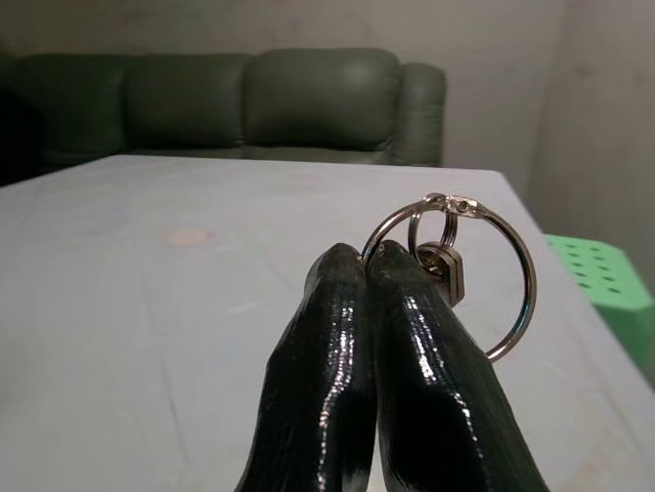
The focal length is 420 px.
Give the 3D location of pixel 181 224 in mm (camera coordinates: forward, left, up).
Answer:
(484, 173, 15)

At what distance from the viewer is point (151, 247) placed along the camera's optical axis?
0.425 m

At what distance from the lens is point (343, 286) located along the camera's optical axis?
76mm

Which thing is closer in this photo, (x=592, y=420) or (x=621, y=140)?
(x=592, y=420)

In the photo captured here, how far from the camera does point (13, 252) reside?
1.351 ft

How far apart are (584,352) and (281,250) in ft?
0.886

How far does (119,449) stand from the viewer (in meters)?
0.207

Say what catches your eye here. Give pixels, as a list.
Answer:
- metal key ring (481, 271)
- dark green sofa (256, 97)

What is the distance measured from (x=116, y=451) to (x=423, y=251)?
193 millimetres

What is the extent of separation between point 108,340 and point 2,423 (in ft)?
0.243

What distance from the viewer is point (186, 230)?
0.468 meters

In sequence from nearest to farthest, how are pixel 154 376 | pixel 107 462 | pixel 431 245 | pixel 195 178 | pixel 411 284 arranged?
pixel 411 284 → pixel 431 245 → pixel 107 462 → pixel 154 376 → pixel 195 178

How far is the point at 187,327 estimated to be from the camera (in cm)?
30.1

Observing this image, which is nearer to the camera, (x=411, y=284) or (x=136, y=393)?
(x=411, y=284)

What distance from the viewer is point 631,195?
830 millimetres

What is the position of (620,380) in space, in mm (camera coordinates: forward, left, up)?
(259, -180, -89)

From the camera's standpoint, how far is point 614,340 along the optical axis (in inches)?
11.69

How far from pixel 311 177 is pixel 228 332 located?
54.0 centimetres
